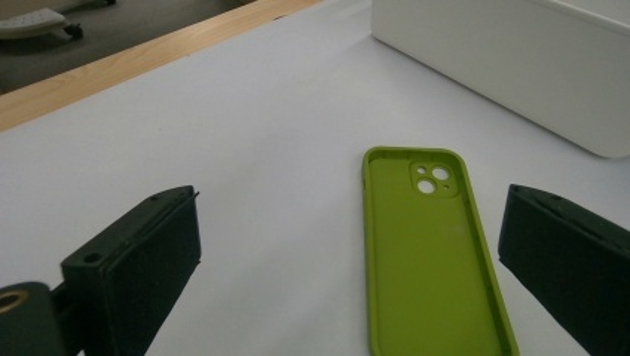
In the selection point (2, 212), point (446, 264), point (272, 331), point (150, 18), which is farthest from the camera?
point (150, 18)

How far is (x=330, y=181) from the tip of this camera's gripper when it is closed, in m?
0.130

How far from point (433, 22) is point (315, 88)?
121 millimetres

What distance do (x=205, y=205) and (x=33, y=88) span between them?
0.278 meters

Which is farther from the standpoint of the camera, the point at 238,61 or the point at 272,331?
the point at 238,61

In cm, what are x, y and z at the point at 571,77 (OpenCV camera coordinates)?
(18.6, -7.3, 23.3)

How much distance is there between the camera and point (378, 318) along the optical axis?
0.597ft

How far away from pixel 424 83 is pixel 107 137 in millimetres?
291

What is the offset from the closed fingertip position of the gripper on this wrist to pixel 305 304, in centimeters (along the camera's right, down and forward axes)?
(-1.6, 6.7, 7.6)

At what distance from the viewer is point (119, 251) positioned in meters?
0.060

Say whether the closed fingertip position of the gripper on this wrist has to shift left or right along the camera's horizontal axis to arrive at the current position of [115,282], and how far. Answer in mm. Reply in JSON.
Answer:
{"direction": "left", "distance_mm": 46}

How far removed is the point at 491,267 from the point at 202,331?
0.571ft

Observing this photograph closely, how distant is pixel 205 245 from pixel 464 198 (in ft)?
0.597

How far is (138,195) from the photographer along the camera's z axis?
237 millimetres

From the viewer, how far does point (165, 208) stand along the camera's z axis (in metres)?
0.075

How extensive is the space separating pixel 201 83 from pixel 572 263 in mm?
318

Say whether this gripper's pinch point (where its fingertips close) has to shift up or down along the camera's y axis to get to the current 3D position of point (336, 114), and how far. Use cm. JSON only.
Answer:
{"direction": "up", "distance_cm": 6.3}

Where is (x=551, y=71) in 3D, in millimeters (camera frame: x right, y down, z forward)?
(177, -80, 240)

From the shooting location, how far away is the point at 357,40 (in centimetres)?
35.9

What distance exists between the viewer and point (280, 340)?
0.178 meters

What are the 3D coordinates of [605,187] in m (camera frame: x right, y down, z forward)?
(0.215, 0.007, 0.237)

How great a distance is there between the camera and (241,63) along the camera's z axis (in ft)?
1.103

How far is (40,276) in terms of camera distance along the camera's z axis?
200mm

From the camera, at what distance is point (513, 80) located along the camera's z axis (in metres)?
0.266

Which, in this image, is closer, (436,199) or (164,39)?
(436,199)

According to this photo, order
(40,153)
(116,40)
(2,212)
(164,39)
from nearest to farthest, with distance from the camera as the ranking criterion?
1. (2,212)
2. (40,153)
3. (164,39)
4. (116,40)

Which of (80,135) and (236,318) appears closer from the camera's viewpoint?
(236,318)
